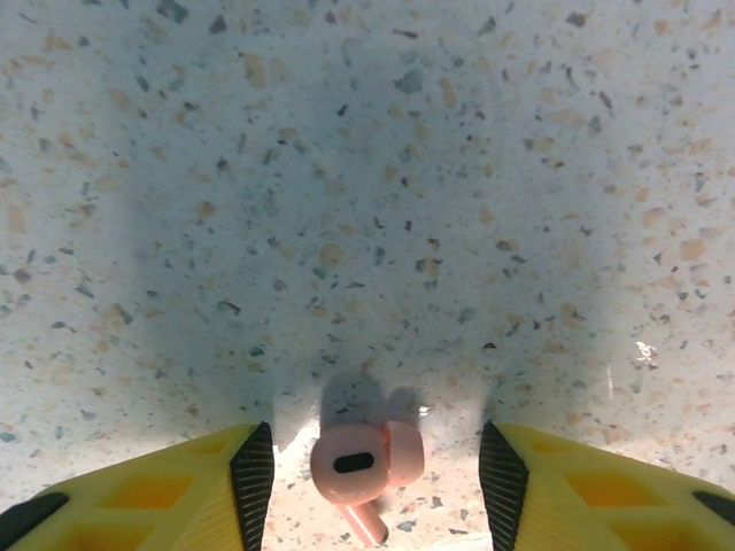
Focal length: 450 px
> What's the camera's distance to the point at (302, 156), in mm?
Maybe 78 mm.
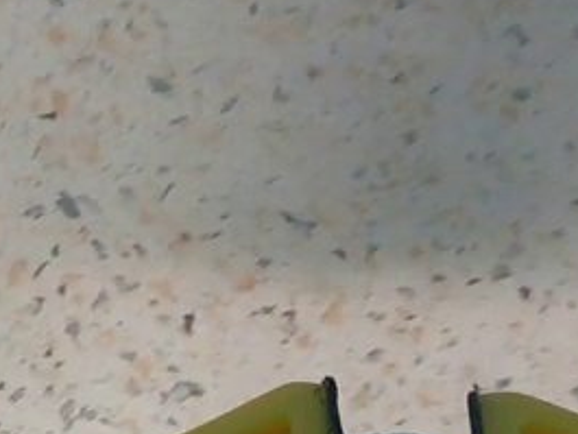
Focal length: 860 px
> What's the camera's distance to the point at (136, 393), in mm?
Maybe 159 mm.
